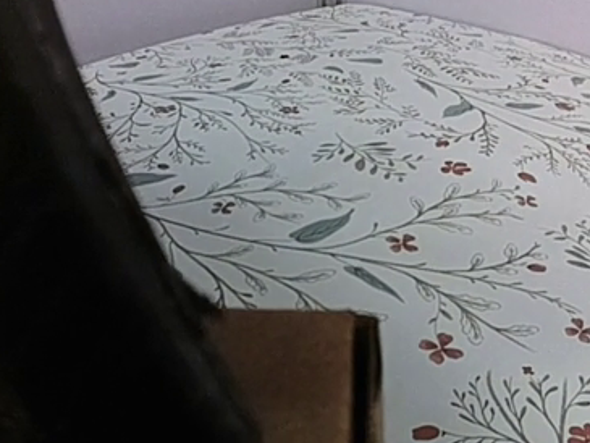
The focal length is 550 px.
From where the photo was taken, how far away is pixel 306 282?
0.211 metres

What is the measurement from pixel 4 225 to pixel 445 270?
0.667 ft

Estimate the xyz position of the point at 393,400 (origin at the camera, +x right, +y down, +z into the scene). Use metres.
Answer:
(0.030, 0.054, 0.160)

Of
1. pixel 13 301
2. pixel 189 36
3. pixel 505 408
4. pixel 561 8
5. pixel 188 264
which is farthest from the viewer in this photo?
pixel 189 36

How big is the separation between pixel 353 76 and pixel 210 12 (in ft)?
0.991

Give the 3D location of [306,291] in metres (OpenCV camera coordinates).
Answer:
(0.004, 0.026, 0.207)

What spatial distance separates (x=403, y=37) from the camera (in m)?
0.537

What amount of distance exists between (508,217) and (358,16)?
1.493ft

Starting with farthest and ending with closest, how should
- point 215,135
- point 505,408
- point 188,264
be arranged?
point 215,135 → point 188,264 → point 505,408

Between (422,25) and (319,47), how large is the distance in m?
0.159

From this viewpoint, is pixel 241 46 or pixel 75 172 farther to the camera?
pixel 241 46

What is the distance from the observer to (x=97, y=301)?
2.6cm

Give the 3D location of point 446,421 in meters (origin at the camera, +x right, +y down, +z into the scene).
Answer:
(0.045, 0.059, 0.152)

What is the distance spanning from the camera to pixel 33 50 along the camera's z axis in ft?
0.087

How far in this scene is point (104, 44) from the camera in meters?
0.567

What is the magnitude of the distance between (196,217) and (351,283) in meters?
0.086

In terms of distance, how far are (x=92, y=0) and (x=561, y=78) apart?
0.474 m

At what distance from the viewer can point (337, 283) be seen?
0.209 meters

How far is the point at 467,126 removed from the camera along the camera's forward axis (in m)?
0.334

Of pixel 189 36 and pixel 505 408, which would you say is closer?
pixel 505 408

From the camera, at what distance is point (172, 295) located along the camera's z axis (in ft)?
0.110

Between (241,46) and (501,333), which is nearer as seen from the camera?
(501,333)

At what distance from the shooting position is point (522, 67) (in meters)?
0.451
